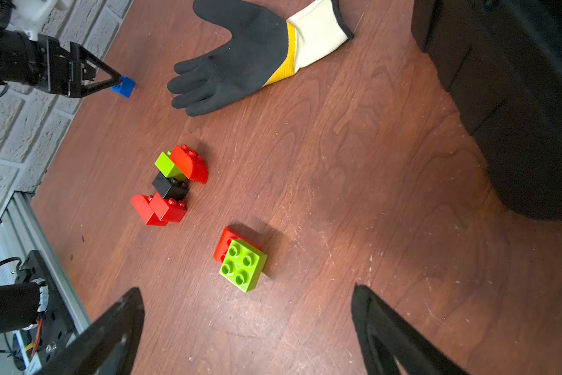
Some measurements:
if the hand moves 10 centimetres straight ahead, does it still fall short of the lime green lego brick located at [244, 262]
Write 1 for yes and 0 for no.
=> 0
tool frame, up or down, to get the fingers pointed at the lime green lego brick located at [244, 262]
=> down
